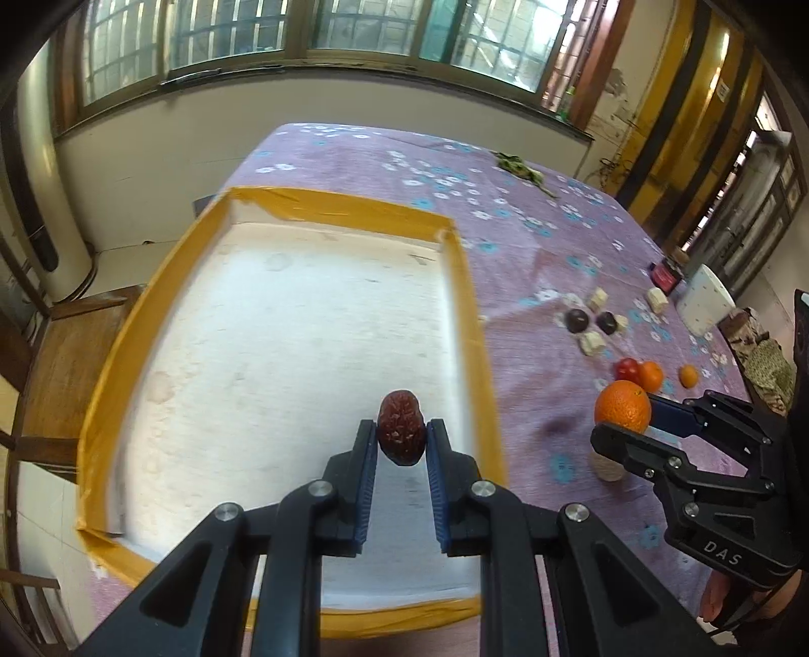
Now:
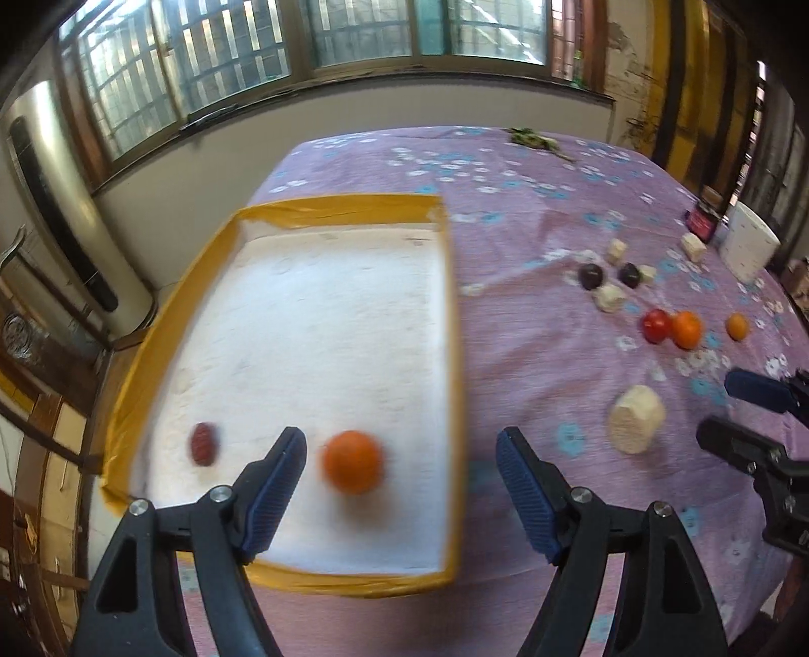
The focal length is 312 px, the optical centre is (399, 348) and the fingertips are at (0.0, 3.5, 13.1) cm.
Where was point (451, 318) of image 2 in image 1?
[469, 349]
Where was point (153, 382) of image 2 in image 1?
[127, 387]
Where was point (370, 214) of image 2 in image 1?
[376, 221]
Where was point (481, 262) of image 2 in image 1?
[480, 292]
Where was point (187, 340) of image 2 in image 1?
[164, 337]
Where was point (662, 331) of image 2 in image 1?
[632, 378]
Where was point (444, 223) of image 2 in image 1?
[454, 248]
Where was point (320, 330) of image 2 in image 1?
[326, 345]
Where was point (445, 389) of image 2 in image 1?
[464, 423]
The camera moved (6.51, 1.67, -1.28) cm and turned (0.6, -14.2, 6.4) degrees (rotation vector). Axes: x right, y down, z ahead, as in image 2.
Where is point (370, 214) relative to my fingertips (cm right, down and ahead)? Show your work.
Same point in image 1: (376, 221)
Lens distortion: small
Without the rotation = (376, 221) rotated by (-0.6, 14.2, -6.4) degrees = (440, 223)
Disparity in x = 440 - 370 = 70 px
Pixels from centre = 440 - 399 = 41 px
Depth = (focal length × move right - pixels from centre × move ahead) / disparity = (312 × 6.51 - 41 × (-1.28)) / 70 = (2031.12 - (-52.48)) / 70 = 2083.6 / 70 = 29.8 cm
Right of the camera ≈ -3.0 cm
Down from the camera ≈ -13.7 cm
From the fingertips = (right, down, depth) - fingertips = (-3.0, -13.7, 29.8) - (0.0, 3.5, 13.1) = (-3.0, -17.2, 16.7) cm
Between the fingers? no
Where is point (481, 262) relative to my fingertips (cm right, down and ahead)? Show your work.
Same point in image 1: (480, 292)
Lens distortion: small
Without the rotation = (480, 292) rotated by (-0.6, 14.2, -6.4) degrees = (562, 276)
Disparity in x = 562 - 481 = 81 px
Pixels from centre = 562 - 399 = 163 px
Depth = (focal length × move right - pixels from centre × move ahead) / disparity = (312 × 6.51 - 163 × (-1.28)) / 81 = (2031.12 - (-208.64)) / 81 = 2239.76 / 81 = 27.7 cm
Right of the camera ≈ 7.6 cm
Down from the camera ≈ -8.1 cm
From the fingertips = (right, down, depth) - fingertips = (7.6, -8.1, 27.7) - (0.0, 3.5, 13.1) = (7.6, -11.6, 14.6) cm
Between the fingers? no
